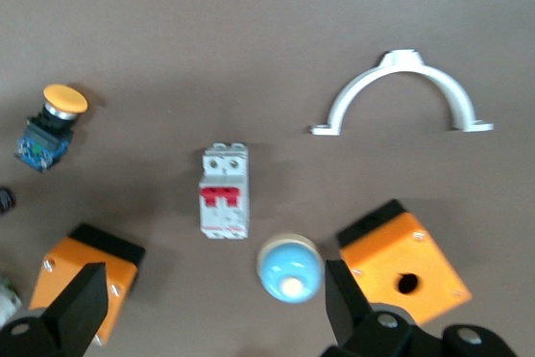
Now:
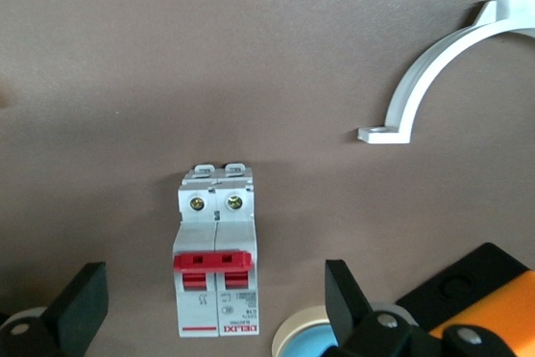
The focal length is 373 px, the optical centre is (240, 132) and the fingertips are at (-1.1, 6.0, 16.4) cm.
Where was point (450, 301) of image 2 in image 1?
[362, 230]
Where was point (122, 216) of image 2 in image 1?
[169, 172]
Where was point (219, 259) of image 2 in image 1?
[223, 190]
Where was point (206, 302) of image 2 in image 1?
[215, 214]
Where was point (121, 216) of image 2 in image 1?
[169, 172]
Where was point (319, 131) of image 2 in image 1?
[287, 126]
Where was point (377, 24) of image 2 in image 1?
[324, 61]
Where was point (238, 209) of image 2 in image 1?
[236, 168]
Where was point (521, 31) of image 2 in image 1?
[408, 71]
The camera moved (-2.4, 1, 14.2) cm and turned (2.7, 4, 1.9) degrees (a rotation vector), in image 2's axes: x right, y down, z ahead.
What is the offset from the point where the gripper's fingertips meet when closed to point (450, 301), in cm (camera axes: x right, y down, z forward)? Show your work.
Match in image 1: (362, 230)
Lens distortion: small
Without the rotation = (362, 230) rotated by (-2.7, -4, -1.9) degrees = (339, 243)
Parallax in x = 339 - 450 = -111 px
Pixels from centre = 339 - 240 = 99 px
Depth = (focal length * move right - pixels from centre * move ahead) / parallax = (373 * (-2.4) - 99 * 14.2) / (-111) = (-895.2 - 1405.8) / (-111) = -2301 / (-111) = 20.7 cm
Right of the camera ~ 11.8 cm
Down from the camera ~ 9.5 cm
From the fingertips = (right, down, depth) - fingertips = (11.8, 9.5, 20.7) - (-1.1, 6.0, 16.4) = (12.9, 3.5, 4.3) cm
Is that point where the fingertips would close? no
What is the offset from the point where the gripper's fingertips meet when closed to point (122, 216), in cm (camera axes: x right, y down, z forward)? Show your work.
Match in image 1: (169, 172)
Lens distortion: small
Without the rotation = (169, 172) rotated by (-2.7, -4, -1.9) degrees = (143, 193)
Parallax in y = 193 - 216 = -23 px
Pixels from centre = 193 - 132 = 61 px
Depth = (focal length * move down - pixels from centre * move ahead) / parallax = (373 * 1 - 61 * 14.2) / (-23) = (373 - 866.2) / (-23) = -493.2 / (-23) = 21.4 cm
Right of the camera = (x - centre x) * depth / focal length = (122 - 240) * 21.4 / 373 = -6.8 cm
Down from the camera = (y - centre y) * depth / focal length = (216 - 132) * 21.4 / 373 = 4.8 cm
From the fingertips = (right, down, depth) - fingertips = (-6.8, 4.8, 21.4) - (-1.1, 6.0, 16.4) = (-5.7, -1.2, 5.0) cm
Is that point where the fingertips would close? no
